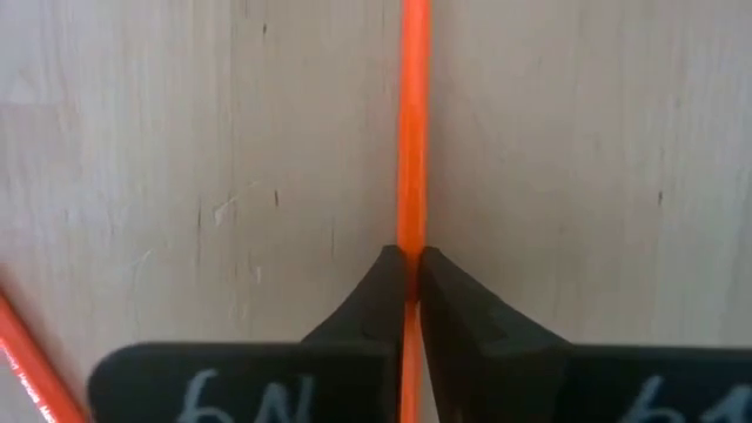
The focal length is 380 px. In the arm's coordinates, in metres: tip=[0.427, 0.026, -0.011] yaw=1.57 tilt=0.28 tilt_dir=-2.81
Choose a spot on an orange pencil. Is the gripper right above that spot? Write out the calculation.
Orange pencil: at (45, 389)
Going straight down, the gripper lands at: (411, 273)
Offset right in the picture ≈ -0.112 m
Offset up in the picture ≈ -0.038 m
Picture right, in the arm's axes = (cos(yaw), sin(yaw)) = (cos(1.57), sin(1.57)) = (0.001, 1.000)
Picture up, in the arm's axes = (-sin(yaw), cos(yaw)) = (-1.000, 0.001)
Move = offset right × picture right + offset up × picture up = -0.112 × (0.001, 1.000) + (-0.038) × (-1.000, 0.001) = (0.038, -0.112) m
Target = tip + move = (0.427, 0.026) + (0.038, -0.112) = (0.465, -0.086) m
Distance to move = √(0.038² + (-0.112)²) = 0.118 m
Lined up (within 0.02 m)? 0.118 ≥ 0.02, so no
